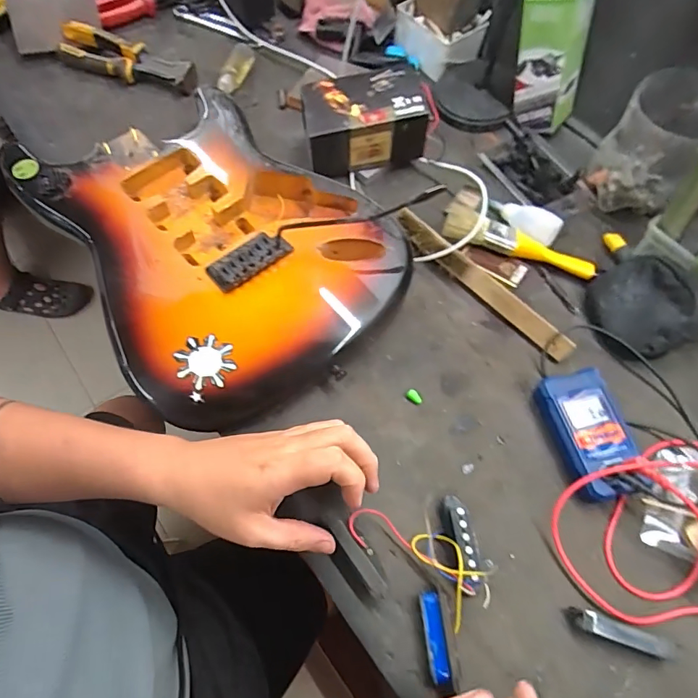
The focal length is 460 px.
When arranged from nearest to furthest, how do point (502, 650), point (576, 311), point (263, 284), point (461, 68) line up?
point (502, 650) → point (263, 284) → point (576, 311) → point (461, 68)

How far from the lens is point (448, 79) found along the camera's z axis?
698 mm

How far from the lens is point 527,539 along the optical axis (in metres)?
0.40

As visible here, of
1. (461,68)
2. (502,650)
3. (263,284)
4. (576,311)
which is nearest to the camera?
(502,650)

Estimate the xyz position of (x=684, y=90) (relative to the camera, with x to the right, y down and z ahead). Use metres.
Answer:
(0.334, -0.256, 0.552)

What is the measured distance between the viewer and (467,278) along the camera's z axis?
522 mm

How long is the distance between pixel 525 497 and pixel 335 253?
0.987 feet

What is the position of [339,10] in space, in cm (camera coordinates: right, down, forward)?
(-2.1, -45.4, 69.5)

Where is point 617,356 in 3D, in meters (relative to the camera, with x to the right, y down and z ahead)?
(0.261, 0.013, 0.494)

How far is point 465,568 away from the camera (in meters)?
0.36

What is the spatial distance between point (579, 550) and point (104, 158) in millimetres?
624

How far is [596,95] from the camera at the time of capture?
64.3 cm

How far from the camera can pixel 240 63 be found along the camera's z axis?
0.66 meters

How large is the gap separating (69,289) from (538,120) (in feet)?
4.16

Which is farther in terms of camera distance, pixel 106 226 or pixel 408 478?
pixel 106 226

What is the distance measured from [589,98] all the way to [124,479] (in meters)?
0.69

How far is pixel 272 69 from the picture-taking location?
2.315ft

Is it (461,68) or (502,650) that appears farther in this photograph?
(461,68)

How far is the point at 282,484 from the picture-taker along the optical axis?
32.0 cm

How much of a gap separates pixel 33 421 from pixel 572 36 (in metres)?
0.68

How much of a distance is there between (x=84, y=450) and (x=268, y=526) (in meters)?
0.17

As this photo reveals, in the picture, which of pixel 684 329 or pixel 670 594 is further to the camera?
pixel 684 329

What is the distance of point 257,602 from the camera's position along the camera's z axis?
20.59 inches
